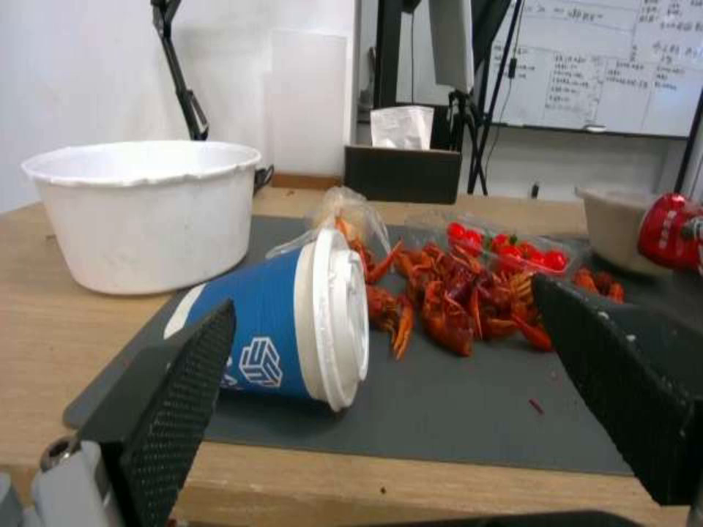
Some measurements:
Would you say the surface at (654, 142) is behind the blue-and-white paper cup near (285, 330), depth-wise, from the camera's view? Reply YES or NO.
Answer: YES
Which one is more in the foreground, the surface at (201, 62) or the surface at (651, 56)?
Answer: the surface at (201, 62)
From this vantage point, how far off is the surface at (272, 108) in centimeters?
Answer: approx. 72.1 centimeters
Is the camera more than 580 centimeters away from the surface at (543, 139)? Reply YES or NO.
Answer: NO
